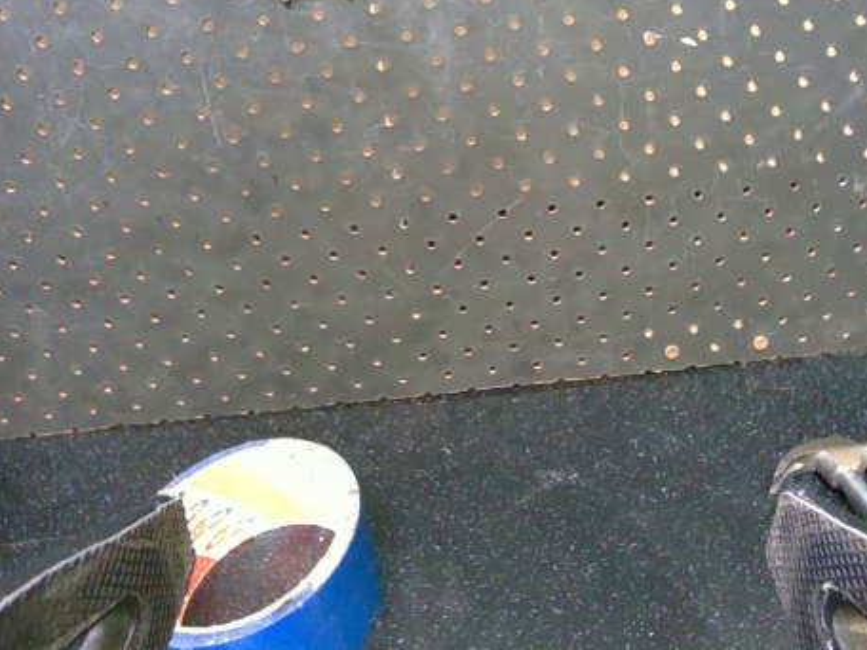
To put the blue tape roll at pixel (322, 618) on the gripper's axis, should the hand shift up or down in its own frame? down
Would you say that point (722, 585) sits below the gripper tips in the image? yes
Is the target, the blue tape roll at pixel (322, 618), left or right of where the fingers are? left
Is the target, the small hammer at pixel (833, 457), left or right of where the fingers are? right
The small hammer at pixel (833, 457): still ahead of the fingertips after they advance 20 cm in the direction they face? no
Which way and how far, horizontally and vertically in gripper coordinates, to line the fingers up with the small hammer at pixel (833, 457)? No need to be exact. 15 cm to the right and 11 cm down
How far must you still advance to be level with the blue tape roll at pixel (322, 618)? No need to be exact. 6 cm
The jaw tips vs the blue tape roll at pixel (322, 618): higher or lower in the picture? higher
